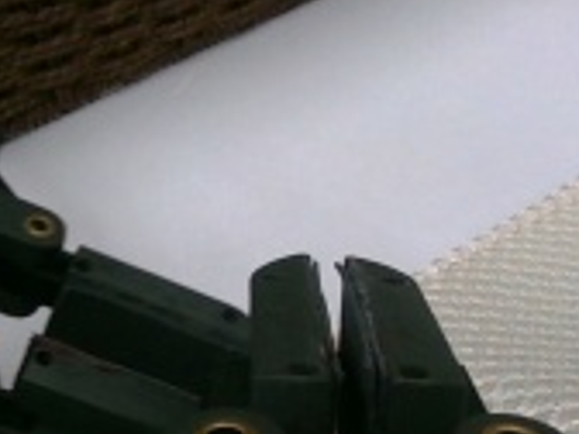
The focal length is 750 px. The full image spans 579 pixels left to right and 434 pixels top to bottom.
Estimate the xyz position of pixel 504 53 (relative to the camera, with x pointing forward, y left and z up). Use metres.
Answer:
(0.282, -0.078, 0.059)

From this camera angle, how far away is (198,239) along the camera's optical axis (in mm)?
224

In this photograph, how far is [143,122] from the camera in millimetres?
268

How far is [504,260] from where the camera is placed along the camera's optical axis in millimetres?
207

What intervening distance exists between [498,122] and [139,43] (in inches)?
5.09

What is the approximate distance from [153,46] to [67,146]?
5.1 cm

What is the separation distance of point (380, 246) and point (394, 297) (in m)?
0.122

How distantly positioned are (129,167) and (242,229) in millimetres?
51

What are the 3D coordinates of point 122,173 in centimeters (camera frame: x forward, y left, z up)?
(24.9, 5.5, 1.4)

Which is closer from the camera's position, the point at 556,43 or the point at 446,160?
the point at 446,160

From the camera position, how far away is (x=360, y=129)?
0.841ft

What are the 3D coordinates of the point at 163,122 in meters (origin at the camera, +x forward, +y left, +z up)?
(0.267, 0.045, 0.033)

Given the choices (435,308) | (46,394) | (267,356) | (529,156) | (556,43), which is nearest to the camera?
(267,356)

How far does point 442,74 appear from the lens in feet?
0.904

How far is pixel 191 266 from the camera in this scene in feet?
0.707

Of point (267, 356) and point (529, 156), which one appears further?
point (529, 156)

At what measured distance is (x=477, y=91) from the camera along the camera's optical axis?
0.266m

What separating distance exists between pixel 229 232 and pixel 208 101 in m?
0.068

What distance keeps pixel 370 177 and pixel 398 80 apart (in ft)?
0.173

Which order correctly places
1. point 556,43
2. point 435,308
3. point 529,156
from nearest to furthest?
point 435,308 < point 529,156 < point 556,43

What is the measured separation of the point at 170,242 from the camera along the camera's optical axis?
0.223 m

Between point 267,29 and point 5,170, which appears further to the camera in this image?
point 267,29

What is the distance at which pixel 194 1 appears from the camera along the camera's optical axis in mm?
283
